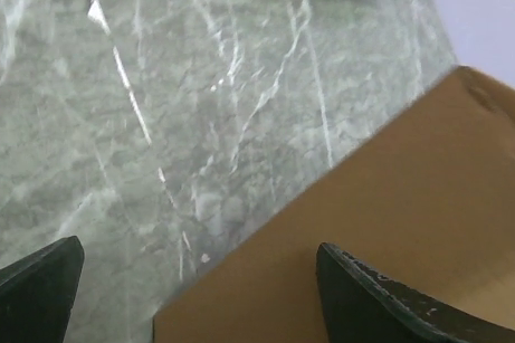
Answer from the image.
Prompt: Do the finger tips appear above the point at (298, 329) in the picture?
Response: yes

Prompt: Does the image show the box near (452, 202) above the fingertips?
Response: yes

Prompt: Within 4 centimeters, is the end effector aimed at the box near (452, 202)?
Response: no

